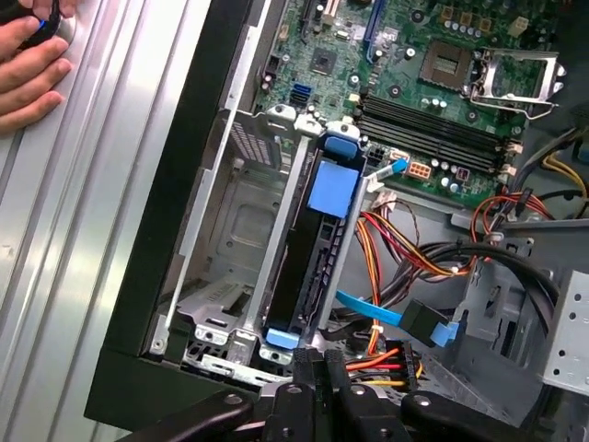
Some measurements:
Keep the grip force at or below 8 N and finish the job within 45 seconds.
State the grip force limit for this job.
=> 8 N
The ribbed table at (83,229): more than 100 millimetres from the lens or not?
=> yes
The black case wall at (175,229) is how far from the camera? (Unit: mm) Just the number.
=> 175
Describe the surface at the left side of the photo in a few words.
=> Silver metal table
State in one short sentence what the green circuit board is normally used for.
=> It connects the main parts of a computer so they can work together.
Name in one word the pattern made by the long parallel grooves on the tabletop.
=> Ribbed
